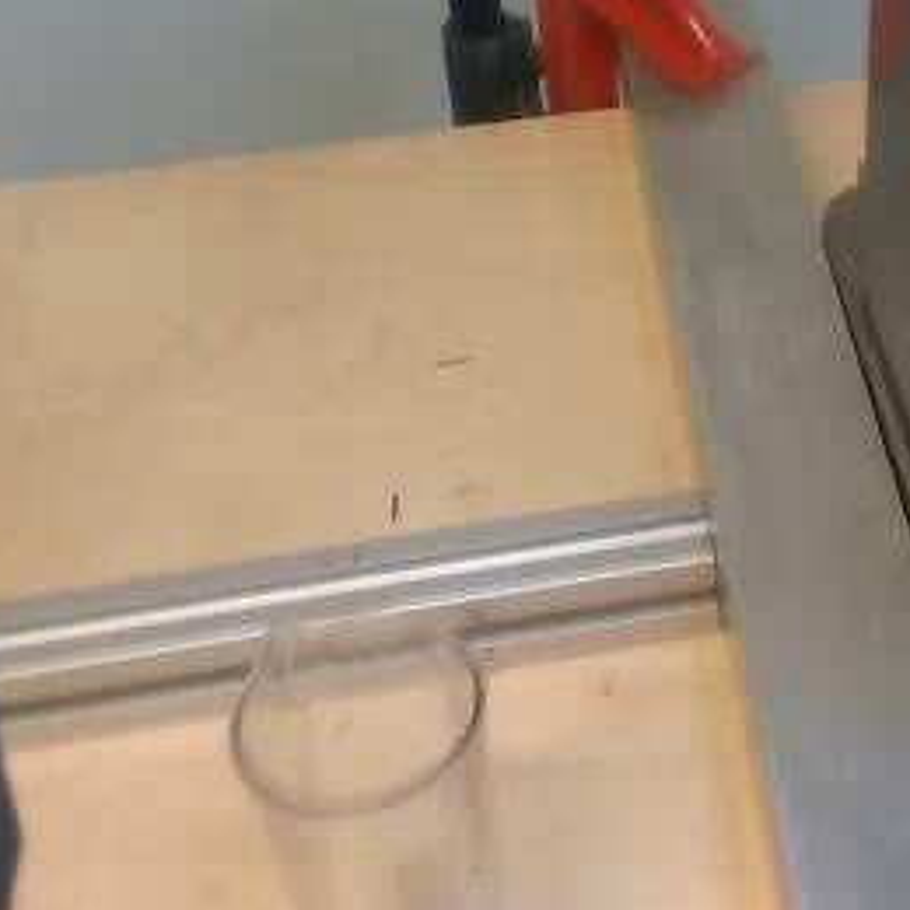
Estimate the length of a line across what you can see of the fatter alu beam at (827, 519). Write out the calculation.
True size ≈ 4.9 cm
Edges: (718, 550), (897, 500)
Apparent size = √((897 − 718)² + (550 − 500)²) = 186 px
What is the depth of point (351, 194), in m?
0.775
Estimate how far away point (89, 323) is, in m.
0.724
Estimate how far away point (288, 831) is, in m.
0.425
